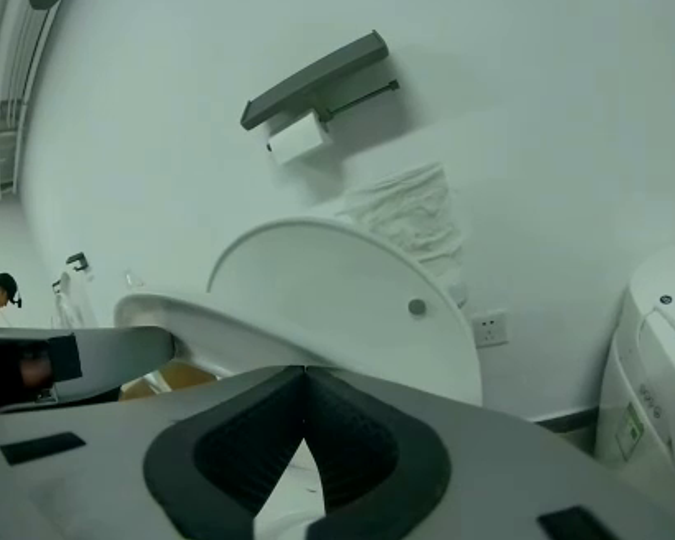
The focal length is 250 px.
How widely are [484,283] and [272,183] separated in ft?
1.63

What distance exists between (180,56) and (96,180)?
726 mm

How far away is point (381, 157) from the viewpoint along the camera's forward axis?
437 mm

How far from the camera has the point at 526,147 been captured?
13.95 inches

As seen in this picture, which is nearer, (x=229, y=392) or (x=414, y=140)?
(x=229, y=392)

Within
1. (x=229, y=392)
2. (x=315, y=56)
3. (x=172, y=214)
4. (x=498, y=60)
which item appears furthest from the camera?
(x=172, y=214)

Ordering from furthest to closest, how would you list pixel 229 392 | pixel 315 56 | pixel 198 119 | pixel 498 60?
pixel 198 119 > pixel 315 56 > pixel 498 60 > pixel 229 392

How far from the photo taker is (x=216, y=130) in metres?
0.49

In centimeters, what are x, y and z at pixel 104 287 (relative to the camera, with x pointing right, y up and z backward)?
(-131.9, -13.3, -107.7)

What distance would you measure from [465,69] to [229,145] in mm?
509

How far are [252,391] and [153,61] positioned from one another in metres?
0.88

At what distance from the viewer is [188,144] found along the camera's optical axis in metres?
0.53

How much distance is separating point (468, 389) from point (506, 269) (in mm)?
343

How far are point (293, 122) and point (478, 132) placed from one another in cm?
32.4

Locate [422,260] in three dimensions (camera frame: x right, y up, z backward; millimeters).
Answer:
(75, 7, -219)

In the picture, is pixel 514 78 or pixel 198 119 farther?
pixel 198 119

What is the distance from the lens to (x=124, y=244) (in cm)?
81.6

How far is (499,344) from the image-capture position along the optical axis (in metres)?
0.52

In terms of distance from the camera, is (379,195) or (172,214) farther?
(172,214)

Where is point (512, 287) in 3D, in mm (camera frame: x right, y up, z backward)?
(356, -41, -465)

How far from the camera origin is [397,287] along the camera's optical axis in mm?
207

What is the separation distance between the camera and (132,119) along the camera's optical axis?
55.2cm

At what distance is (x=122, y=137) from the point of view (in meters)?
0.60
